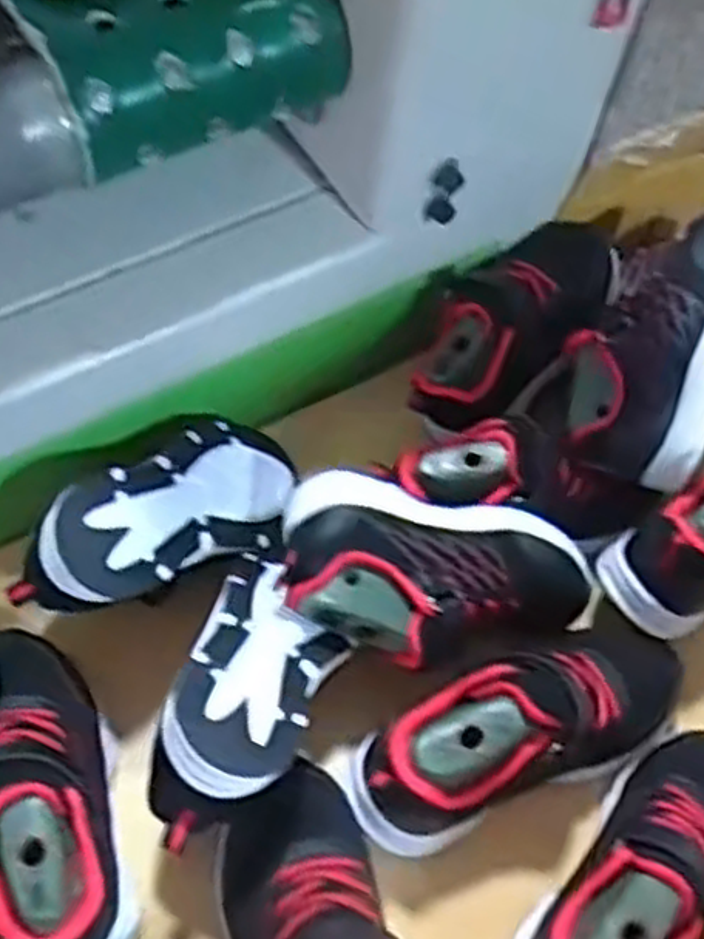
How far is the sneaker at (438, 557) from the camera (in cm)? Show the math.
Edge pixels: (282, 529), (592, 602)
True size across the line of sight ≈ 16.8 cm
Size in pixels = √((592 − 282)² + (602 − 529)²) = 318 px
Focal length ≈ 1030 px
Depth = focal length × true size ÷ size in pixels = 1030 × 16.8 ÷ 318 = 54.4 cm
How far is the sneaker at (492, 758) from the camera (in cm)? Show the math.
Edge pixels: (352, 807), (677, 656)
True size across the line of sight ≈ 18.4 cm
Size in pixels = √((677 − 352)² + (807 − 656)²) = 358 px
Depth = focal length × true size ÷ size in pixels = 1030 × 18.4 ÷ 358 = 52.9 cm
